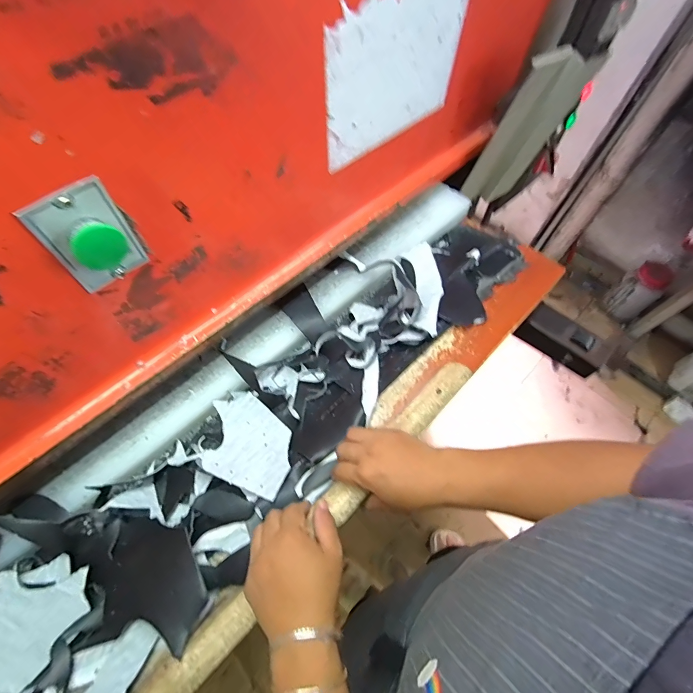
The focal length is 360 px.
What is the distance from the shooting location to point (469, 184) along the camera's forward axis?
0.802m

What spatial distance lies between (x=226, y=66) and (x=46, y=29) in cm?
12.0

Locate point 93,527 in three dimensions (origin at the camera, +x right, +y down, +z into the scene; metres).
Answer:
(-0.300, 0.214, 0.424)

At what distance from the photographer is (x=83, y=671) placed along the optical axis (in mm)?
345

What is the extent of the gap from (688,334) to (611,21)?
1473mm

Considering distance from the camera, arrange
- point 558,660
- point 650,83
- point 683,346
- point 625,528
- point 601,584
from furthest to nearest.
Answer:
1. point 683,346
2. point 650,83
3. point 625,528
4. point 601,584
5. point 558,660

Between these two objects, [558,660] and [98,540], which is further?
[98,540]

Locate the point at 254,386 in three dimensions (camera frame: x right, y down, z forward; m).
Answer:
(-0.123, 0.053, 0.481)

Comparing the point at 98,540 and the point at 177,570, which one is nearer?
the point at 177,570

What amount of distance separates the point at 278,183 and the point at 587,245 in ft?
6.488

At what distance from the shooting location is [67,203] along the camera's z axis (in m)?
0.268

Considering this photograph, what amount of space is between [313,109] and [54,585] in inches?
22.69

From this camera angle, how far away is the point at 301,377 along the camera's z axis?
0.516 meters

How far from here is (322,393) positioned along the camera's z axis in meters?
0.514

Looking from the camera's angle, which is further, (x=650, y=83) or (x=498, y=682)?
(x=650, y=83)

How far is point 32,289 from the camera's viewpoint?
0.293m

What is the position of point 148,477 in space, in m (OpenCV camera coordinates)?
(-0.249, 0.164, 0.450)

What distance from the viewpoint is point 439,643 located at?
0.227m

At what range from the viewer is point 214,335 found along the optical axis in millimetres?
467

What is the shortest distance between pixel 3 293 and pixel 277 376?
307 millimetres

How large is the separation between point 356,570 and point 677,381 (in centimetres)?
158.4

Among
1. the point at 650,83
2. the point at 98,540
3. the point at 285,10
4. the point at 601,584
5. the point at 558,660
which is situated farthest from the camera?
the point at 650,83

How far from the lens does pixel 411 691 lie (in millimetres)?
213
